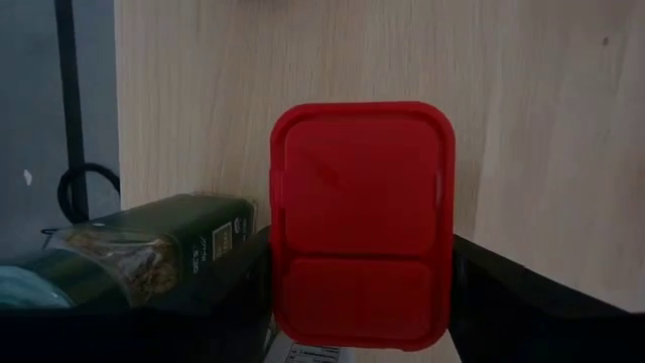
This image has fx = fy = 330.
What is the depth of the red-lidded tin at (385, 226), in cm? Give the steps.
True size ≈ 4.6 cm
Endpoints: (270, 226), (453, 226)
Size in pixels = 453 - 270 = 183 px
Depth = focal length × true size / size in pixels = 330 × 4.6 / 183 = 8.3 cm
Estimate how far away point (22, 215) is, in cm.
130.6
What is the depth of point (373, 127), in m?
0.078
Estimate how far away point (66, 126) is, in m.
1.204
